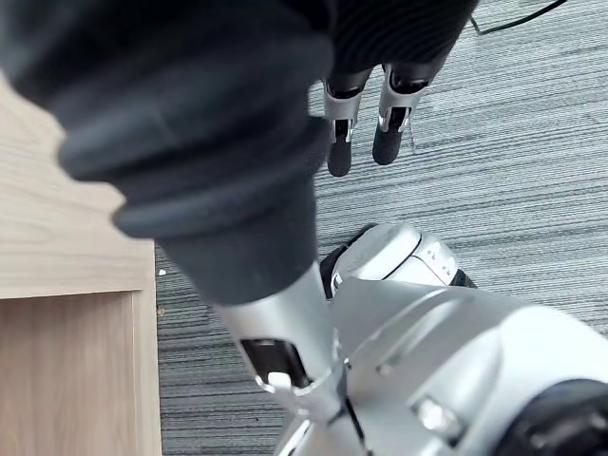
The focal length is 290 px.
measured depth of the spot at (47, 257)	15.6 in
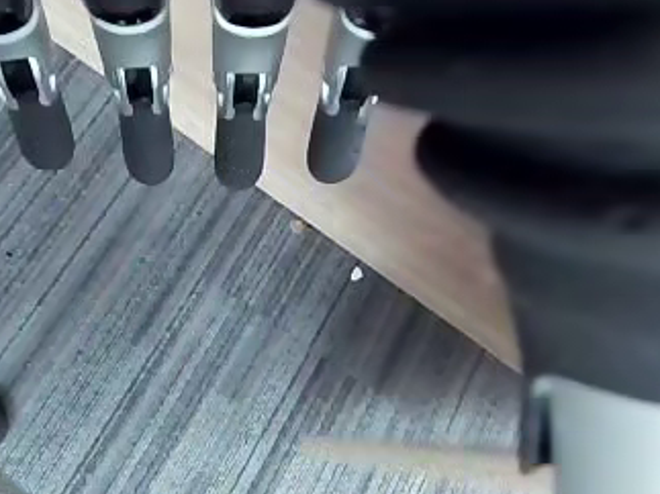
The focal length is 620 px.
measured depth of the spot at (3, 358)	20.2 in
